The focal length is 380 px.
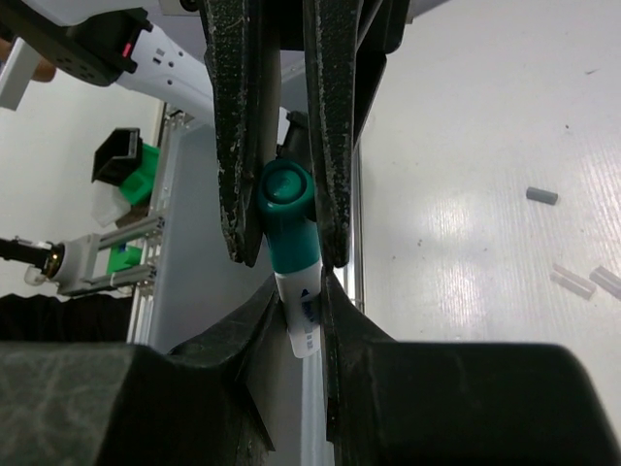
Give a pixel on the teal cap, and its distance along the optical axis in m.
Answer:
(287,228), 0.085 m

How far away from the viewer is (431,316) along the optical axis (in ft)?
1.537

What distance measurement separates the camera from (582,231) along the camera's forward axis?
1.315 feet

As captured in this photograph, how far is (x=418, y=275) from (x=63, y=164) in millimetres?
2003

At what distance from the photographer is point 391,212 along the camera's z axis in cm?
54.6

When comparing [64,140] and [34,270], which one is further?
[64,140]

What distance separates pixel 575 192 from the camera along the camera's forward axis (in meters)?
0.415

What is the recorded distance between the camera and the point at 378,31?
0.114 meters

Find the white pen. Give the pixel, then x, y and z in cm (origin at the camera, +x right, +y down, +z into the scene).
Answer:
(303, 325), at (-0.5, 3.1, 12.6)

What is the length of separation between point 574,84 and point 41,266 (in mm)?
1157

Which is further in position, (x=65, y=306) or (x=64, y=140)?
(x=64, y=140)

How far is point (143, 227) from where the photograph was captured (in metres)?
0.907

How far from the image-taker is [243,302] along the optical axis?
26.28 inches

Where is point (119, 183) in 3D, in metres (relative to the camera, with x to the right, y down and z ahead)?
(-0.628, -0.153, 1.201)

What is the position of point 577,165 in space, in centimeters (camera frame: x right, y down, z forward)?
(29.1, -7.4, 42.2)

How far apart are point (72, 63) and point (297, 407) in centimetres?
48.9

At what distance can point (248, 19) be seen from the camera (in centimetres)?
6.5

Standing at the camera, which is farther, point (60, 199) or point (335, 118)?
point (60, 199)

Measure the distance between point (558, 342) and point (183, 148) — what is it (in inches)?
34.48
